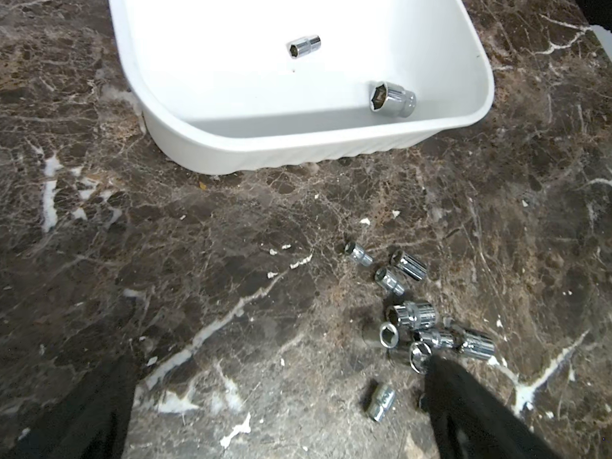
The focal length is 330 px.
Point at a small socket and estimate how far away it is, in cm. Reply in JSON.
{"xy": [304, 46], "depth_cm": 25.6}
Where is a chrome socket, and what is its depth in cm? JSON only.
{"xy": [407, 263], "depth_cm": 23.3}
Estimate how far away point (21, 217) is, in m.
0.168
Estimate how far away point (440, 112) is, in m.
0.236
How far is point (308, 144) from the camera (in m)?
0.166
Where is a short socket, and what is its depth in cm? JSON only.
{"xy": [357, 253], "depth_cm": 22.0}
